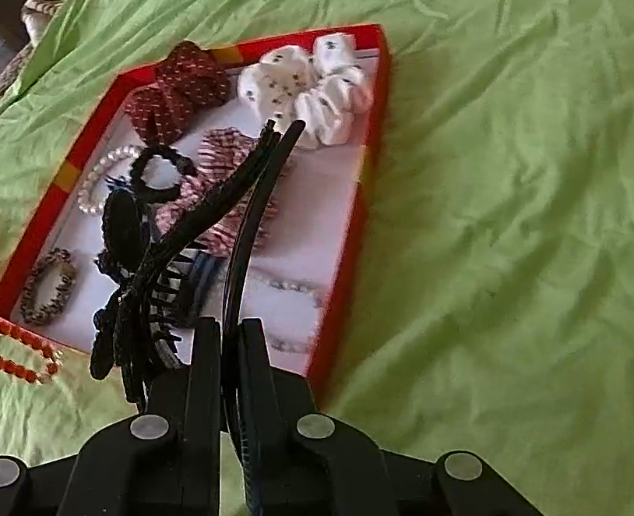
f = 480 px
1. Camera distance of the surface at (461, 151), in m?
The camera is 0.269 m from the surface at (461, 151).
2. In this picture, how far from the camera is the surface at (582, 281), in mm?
Somewhere near 210 mm.
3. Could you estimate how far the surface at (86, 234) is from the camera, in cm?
34.4 cm or so.
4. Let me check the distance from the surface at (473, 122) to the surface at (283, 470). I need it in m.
My estimate is 0.252 m.
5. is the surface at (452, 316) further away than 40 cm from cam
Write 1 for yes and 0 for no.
0
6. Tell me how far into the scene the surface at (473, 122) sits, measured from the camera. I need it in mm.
I'd estimate 275 mm.
